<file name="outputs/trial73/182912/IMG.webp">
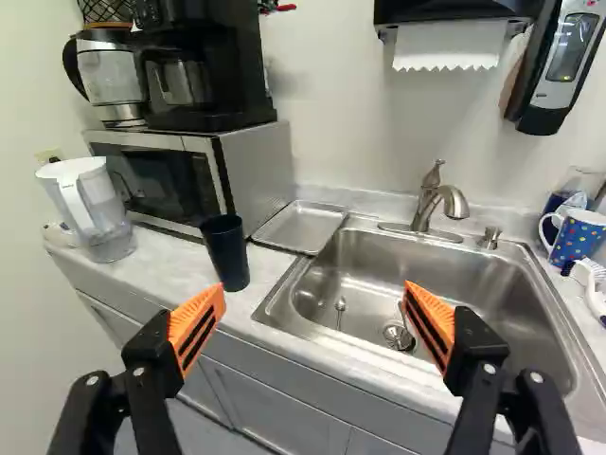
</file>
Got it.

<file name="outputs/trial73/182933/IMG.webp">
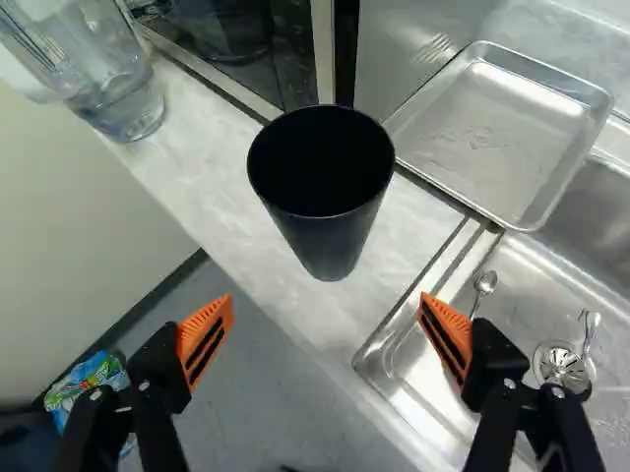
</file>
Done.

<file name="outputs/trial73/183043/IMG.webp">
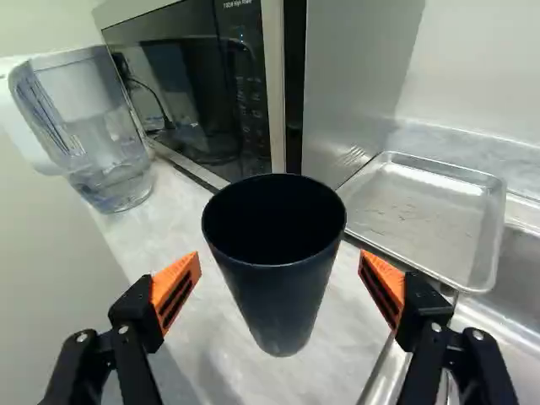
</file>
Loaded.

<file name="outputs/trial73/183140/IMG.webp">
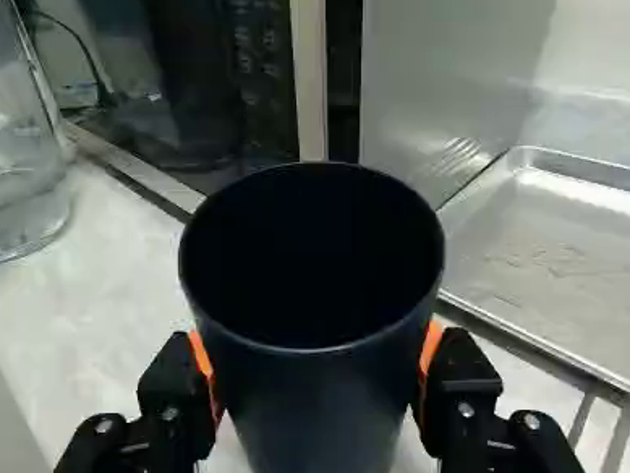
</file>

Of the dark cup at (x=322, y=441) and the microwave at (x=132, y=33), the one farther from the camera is the microwave.
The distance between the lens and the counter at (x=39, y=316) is 33.6 cm.
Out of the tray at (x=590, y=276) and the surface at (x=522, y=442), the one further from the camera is the tray at (x=590, y=276).
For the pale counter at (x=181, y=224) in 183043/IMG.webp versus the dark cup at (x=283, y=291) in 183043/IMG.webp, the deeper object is the pale counter.
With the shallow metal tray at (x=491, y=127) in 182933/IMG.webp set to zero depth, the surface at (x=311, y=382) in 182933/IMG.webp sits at 66.8 cm.
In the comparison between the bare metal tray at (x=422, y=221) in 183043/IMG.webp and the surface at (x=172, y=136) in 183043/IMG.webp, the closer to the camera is the bare metal tray at (x=422, y=221) in 183043/IMG.webp.
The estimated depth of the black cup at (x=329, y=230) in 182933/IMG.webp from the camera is 13.8 cm.
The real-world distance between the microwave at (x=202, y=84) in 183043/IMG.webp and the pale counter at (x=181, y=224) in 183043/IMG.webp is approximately 23.3 cm.
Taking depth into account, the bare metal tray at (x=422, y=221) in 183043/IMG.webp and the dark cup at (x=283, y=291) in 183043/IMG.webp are 33.4 cm apart.
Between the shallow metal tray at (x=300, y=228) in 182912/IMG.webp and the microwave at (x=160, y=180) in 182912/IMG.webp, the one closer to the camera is the microwave.
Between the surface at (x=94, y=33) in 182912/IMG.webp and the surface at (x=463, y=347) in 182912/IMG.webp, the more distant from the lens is the surface at (x=94, y=33) in 182912/IMG.webp.
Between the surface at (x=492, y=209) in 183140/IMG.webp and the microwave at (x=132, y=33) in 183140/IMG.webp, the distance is 38.9 cm.
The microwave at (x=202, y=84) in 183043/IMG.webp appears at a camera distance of 26.0 cm.
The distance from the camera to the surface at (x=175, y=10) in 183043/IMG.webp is 22.1 cm.
